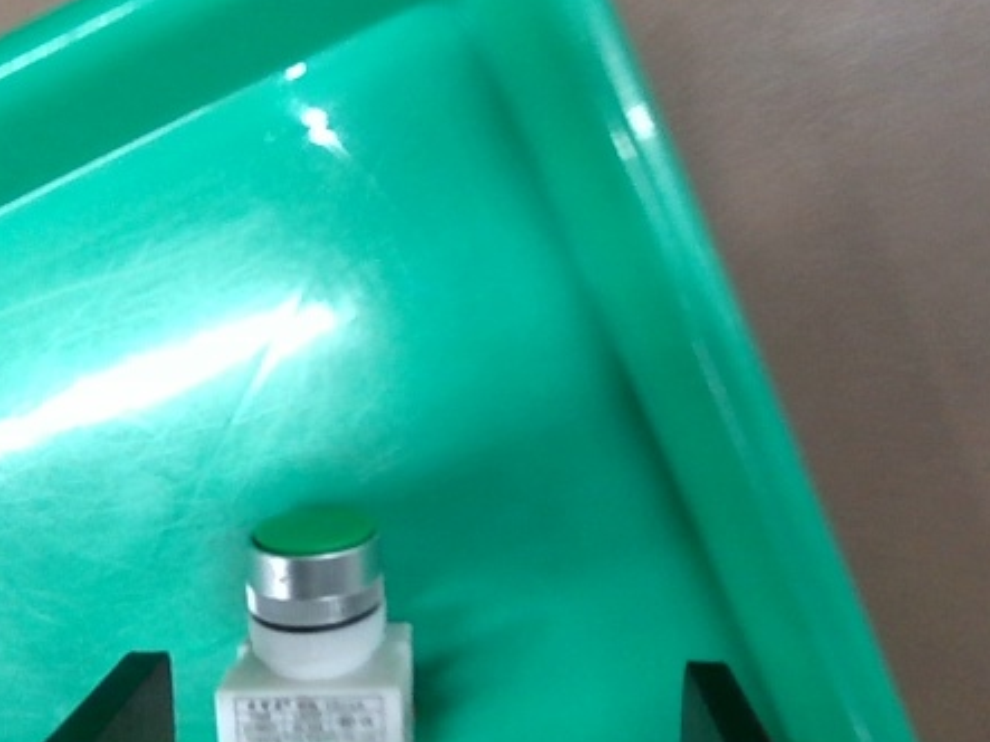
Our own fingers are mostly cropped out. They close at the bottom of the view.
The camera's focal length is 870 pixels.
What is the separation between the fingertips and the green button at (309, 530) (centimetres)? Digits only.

4.5

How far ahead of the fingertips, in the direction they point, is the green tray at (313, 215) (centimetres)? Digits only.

2.8

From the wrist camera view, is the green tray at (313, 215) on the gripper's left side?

Yep.

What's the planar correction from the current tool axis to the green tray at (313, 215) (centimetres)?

left 2.6 and up 9.6

